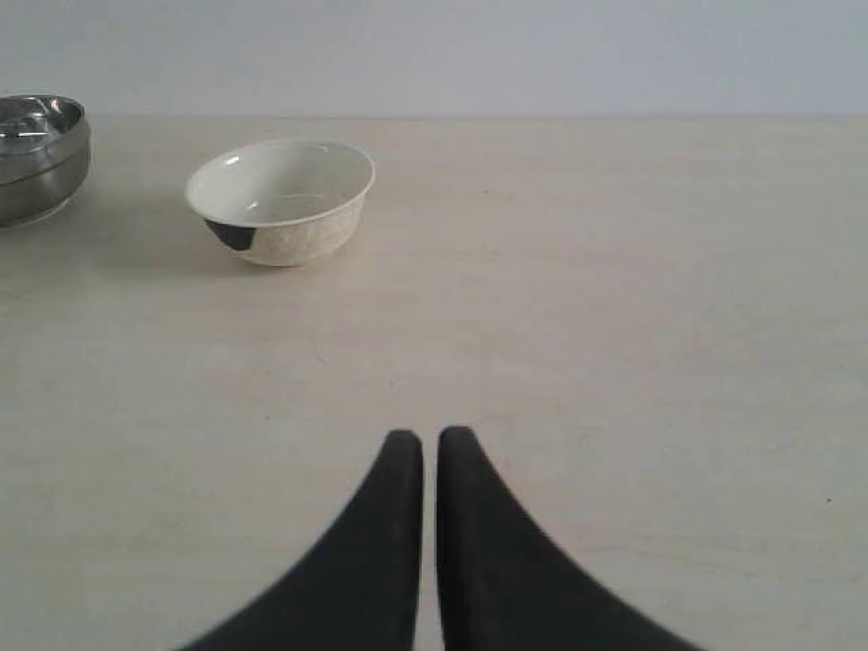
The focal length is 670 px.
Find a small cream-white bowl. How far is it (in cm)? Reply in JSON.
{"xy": [280, 200], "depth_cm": 50.3}
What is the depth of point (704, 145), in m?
0.59
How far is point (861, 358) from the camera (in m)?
0.37
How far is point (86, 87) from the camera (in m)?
0.67
